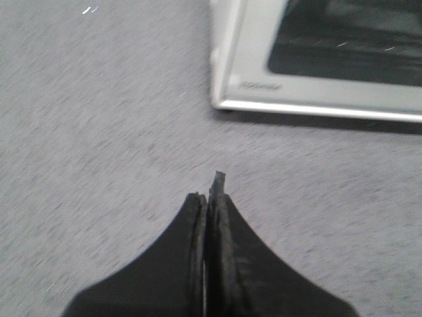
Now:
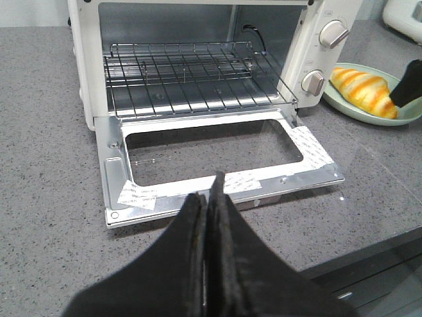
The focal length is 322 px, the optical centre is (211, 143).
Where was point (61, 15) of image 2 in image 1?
out of view
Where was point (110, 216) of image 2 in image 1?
hidden
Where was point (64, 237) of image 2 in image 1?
hidden
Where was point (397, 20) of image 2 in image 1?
out of view
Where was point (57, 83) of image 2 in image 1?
[178, 40]
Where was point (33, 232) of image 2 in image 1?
[132, 220]
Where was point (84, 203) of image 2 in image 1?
hidden
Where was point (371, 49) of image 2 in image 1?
out of view
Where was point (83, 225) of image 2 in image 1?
hidden
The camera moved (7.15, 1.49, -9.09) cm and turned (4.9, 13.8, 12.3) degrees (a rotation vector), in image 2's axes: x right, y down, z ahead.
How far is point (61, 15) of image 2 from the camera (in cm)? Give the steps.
In image 1: out of view, so can't triangulate
Depth by eye ≈ 68.2 cm
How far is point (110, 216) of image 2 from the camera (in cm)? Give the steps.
In image 1: hidden, so can't triangulate
Depth by eye ≈ 31.7 cm
